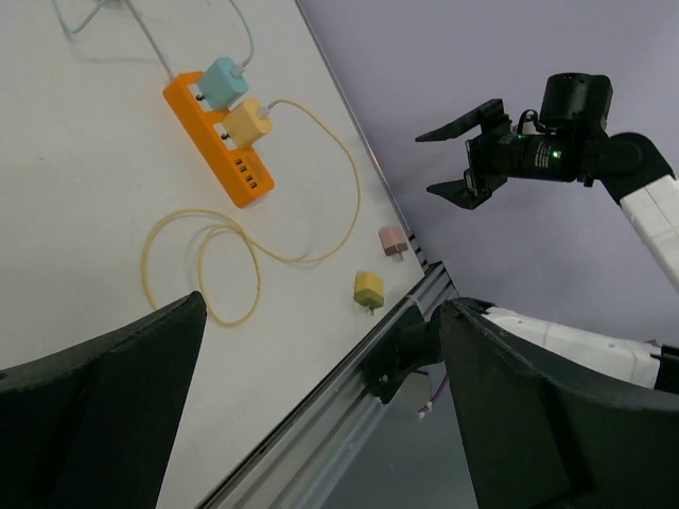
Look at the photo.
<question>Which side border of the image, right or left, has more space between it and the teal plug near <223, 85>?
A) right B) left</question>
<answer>A</answer>
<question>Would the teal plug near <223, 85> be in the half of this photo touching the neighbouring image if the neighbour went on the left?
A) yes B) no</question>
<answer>A</answer>
